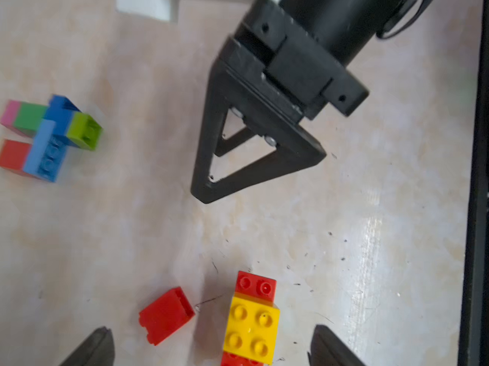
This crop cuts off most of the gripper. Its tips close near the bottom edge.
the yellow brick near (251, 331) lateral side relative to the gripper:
right
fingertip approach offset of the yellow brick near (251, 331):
4.8 cm
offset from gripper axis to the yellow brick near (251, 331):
right by 2.8 cm, down by 5.6 cm
